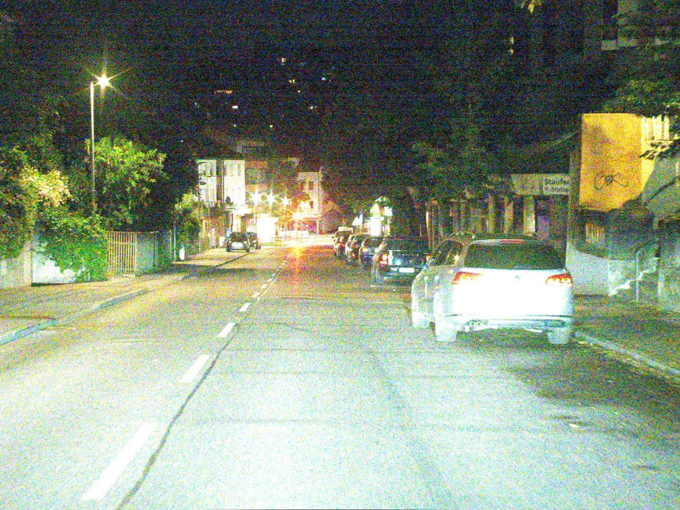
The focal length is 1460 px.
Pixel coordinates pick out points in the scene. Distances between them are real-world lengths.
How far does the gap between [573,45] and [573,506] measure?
166ft

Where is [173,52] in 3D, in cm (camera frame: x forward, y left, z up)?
(5165, 593, 716)

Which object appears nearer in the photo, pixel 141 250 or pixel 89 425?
pixel 89 425

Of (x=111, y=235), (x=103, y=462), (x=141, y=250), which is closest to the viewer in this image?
(x=103, y=462)

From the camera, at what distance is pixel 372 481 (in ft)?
29.3

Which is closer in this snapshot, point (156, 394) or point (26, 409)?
point (26, 409)

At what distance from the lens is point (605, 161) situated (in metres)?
32.0

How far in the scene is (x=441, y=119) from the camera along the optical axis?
51.4 m

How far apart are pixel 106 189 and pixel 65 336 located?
28.4 meters

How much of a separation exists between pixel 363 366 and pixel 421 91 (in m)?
33.7

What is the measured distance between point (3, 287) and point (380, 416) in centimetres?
2450

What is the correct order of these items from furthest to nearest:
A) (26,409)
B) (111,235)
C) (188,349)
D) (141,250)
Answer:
1. (141,250)
2. (111,235)
3. (188,349)
4. (26,409)

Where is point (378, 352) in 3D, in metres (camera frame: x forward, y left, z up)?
(17.89, -0.46, -1.19)

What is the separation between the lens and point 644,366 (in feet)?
54.1

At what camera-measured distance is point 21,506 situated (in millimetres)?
8040

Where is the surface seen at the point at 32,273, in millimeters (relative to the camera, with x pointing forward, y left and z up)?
(38258, 8089, -469)

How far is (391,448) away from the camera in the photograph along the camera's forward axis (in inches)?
405

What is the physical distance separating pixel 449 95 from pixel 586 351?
3282 cm

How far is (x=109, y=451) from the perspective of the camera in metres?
9.94

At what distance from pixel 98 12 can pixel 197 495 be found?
46118 millimetres

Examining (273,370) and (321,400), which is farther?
(273,370)

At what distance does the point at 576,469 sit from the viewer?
9.37m

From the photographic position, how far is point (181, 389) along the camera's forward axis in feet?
45.1
